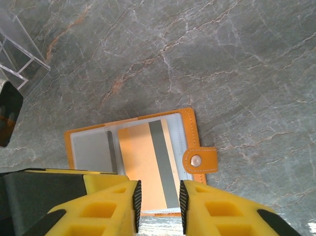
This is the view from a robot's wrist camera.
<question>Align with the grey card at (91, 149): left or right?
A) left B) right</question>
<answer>A</answer>
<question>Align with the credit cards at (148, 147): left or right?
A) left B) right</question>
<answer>A</answer>
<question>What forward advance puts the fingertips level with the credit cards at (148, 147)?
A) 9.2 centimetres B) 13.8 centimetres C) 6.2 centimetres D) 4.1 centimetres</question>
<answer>A</answer>
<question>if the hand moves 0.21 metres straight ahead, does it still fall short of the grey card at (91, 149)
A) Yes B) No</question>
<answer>B</answer>
